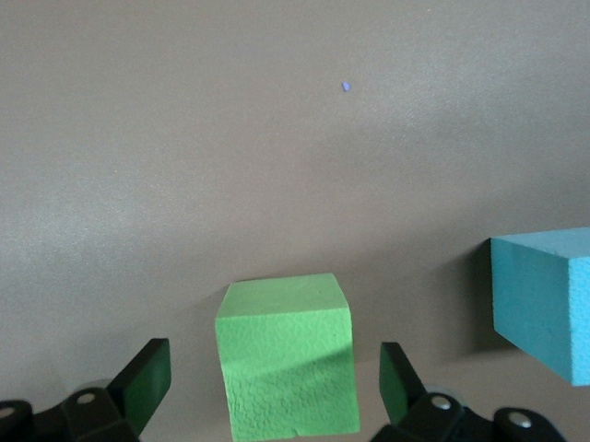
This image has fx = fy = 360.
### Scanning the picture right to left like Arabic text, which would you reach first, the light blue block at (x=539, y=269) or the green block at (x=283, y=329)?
the light blue block

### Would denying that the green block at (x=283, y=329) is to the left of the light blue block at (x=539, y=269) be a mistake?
yes

